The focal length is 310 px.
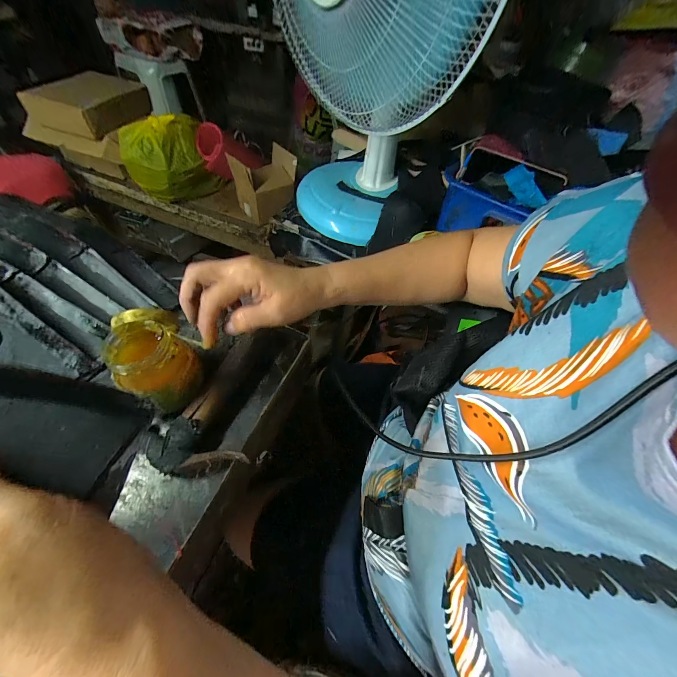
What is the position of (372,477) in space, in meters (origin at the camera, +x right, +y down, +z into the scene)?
(0.040, 0.164, 0.364)

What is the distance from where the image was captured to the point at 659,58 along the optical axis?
0.55 meters

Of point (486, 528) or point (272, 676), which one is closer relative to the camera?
point (272, 676)

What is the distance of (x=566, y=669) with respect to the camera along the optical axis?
0.450 ft

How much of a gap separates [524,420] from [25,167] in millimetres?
1557

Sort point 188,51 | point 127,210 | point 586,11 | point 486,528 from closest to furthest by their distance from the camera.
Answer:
point 486,528, point 586,11, point 127,210, point 188,51

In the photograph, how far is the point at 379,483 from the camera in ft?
1.15

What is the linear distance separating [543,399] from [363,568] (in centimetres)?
31.3

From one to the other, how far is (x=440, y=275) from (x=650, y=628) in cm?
29.1

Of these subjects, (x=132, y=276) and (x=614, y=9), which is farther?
(x=614, y=9)

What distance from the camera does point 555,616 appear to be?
0.15 meters

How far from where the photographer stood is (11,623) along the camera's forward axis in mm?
99

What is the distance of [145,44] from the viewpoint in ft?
4.98

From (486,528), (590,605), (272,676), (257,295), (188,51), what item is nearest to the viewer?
(590,605)

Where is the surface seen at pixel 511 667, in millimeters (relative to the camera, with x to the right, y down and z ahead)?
(86, 164, 154)

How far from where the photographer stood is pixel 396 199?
2.053 feet

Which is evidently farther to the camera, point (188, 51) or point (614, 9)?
point (188, 51)

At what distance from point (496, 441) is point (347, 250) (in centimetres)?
50.4

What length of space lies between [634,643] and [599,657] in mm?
19

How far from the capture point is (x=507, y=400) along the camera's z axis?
0.23 metres

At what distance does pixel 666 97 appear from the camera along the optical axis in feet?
1.74

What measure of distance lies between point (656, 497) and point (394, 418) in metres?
0.31

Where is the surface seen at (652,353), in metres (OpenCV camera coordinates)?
(0.158, 0.008, 0.155)
